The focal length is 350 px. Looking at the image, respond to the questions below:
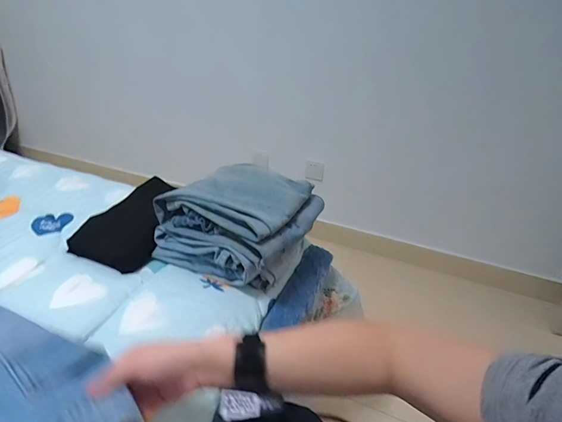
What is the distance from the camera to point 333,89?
1.02 metres

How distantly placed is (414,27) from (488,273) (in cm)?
130.4

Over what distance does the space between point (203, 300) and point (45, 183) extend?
60.2 cm

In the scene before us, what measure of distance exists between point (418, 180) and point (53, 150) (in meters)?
2.14

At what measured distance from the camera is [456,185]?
4.211 ft

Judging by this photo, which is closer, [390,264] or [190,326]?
[190,326]

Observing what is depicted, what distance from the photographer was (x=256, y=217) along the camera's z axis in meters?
0.63

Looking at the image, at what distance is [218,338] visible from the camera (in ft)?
1.31

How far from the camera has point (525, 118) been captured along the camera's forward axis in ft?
2.84

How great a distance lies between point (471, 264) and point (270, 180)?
114.0 centimetres

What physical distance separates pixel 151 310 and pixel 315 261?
36.4cm

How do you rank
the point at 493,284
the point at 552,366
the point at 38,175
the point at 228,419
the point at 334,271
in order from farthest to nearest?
the point at 493,284, the point at 38,175, the point at 334,271, the point at 228,419, the point at 552,366

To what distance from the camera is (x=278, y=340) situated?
0.40 metres

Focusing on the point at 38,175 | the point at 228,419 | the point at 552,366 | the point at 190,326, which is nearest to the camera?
the point at 552,366

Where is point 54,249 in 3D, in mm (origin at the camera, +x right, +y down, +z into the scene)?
(-467, 79, 728)

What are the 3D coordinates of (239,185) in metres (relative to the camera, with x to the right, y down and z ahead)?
(-0.086, -0.053, 0.734)

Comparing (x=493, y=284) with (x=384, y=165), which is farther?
(x=493, y=284)

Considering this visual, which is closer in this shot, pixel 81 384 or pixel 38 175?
pixel 81 384

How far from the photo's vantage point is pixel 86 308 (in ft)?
1.94

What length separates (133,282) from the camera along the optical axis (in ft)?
2.15

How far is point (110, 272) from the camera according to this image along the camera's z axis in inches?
26.51

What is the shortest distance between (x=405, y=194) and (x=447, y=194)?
0.491 feet

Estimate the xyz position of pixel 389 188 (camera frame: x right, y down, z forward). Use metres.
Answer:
(0.433, -0.091, 1.408)
